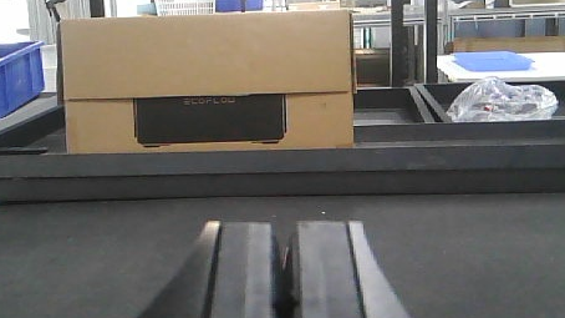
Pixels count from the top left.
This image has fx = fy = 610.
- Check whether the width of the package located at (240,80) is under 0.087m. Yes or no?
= no
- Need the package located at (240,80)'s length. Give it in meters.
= 0.47
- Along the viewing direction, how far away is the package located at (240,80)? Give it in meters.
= 0.98
